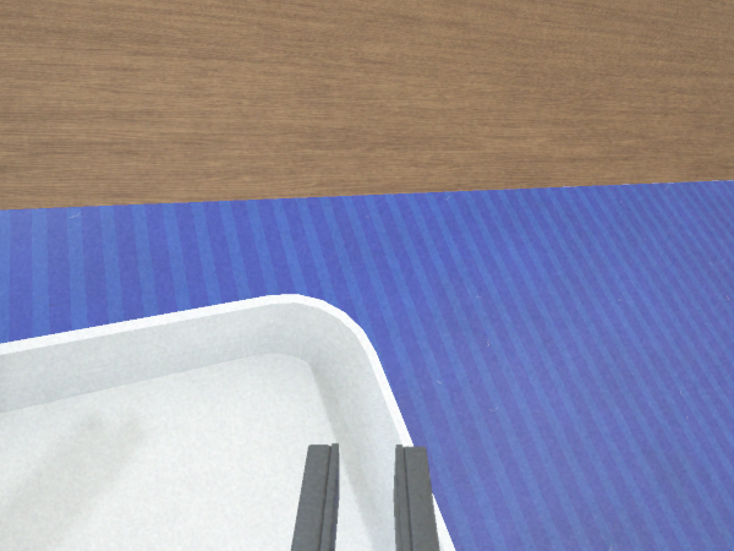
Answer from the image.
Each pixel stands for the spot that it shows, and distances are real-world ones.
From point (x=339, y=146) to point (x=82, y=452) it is 158 centimeters.
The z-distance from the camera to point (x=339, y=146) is 173 centimeters.
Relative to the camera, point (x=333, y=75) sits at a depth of 192 centimeters.
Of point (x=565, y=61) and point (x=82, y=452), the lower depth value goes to point (x=82, y=452).
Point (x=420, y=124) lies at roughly 192 centimeters from the camera.
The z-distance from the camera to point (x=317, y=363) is 29 centimeters.
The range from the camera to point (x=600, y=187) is 48 centimeters.
